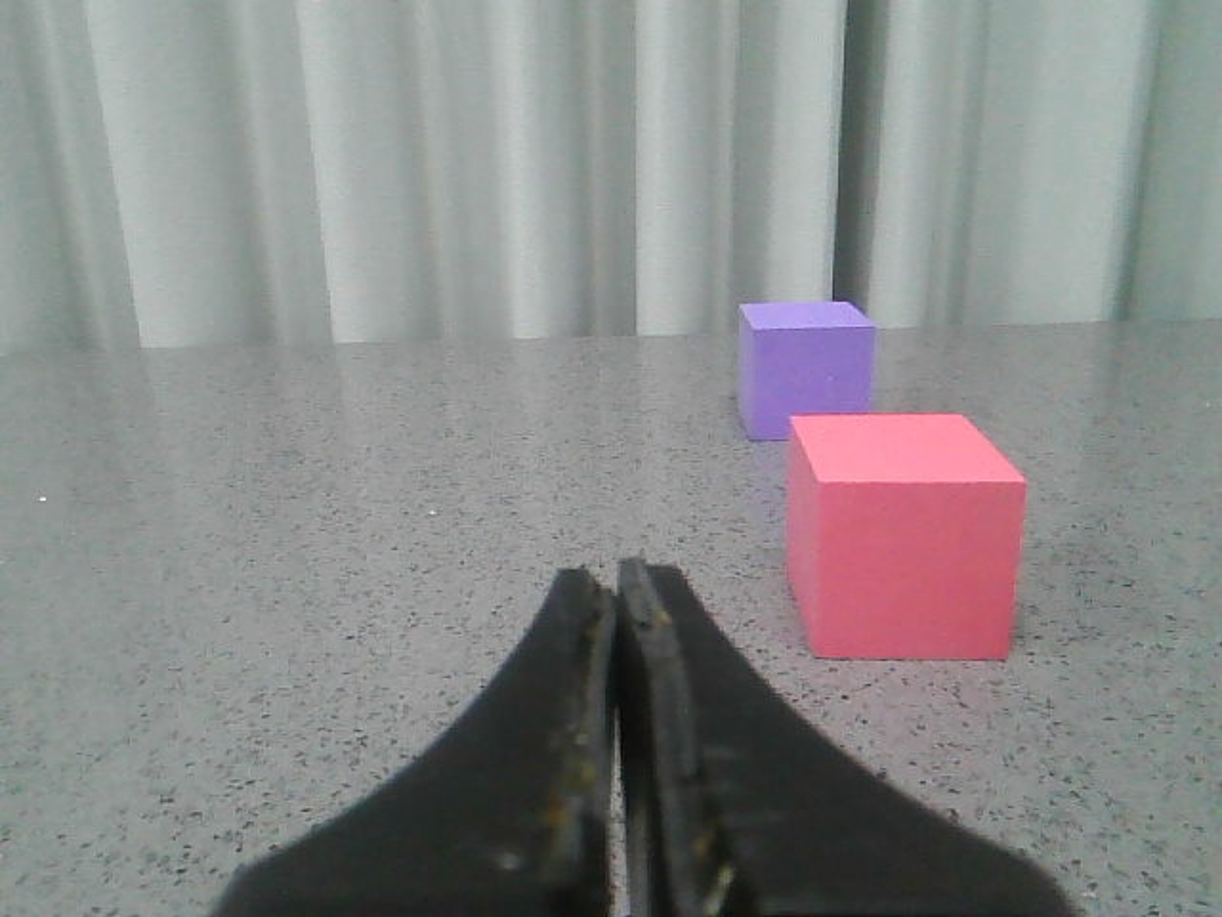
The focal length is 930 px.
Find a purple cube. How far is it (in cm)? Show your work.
Position in the image: (804, 352)
Edges: (739, 370), (871, 370)
Apparent size = 871 - 739 = 132 px
Actual size ≈ 6.7 cm
Distance from the camera = focal length * actual size / apparent size = 930 * 6.7 / 132 = 47.2 cm
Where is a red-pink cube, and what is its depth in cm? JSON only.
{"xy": [905, 501], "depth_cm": 27.8}
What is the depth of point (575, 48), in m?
0.667
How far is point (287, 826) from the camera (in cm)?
23.5
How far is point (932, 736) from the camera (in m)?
0.260
